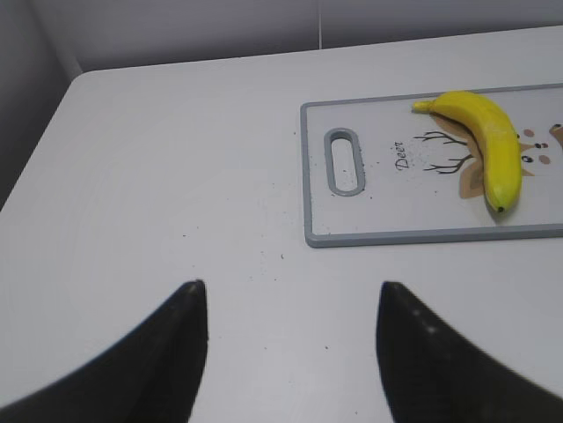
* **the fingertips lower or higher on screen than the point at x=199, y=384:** Higher.
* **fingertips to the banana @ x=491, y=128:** 41.7 cm.
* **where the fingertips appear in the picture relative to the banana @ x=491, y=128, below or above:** Below.
